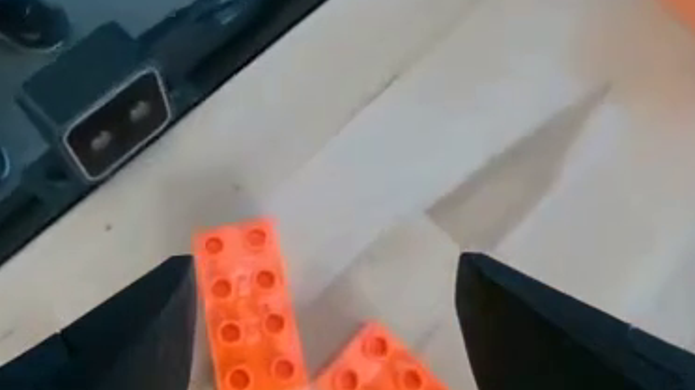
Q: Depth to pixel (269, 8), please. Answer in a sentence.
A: The camera sees pixel (269, 8) at a depth of 28.0 centimeters.
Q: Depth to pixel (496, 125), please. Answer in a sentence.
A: The camera sees pixel (496, 125) at a depth of 28.1 centimeters.
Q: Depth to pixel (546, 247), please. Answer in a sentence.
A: The camera sees pixel (546, 247) at a depth of 26.8 centimeters.
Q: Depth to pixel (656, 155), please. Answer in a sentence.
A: The camera sees pixel (656, 155) at a depth of 29.1 centimeters.
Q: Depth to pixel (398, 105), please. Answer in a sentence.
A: The camera sees pixel (398, 105) at a depth of 27.6 centimeters.
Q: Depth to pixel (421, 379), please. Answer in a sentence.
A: The camera sees pixel (421, 379) at a depth of 22.0 centimeters.
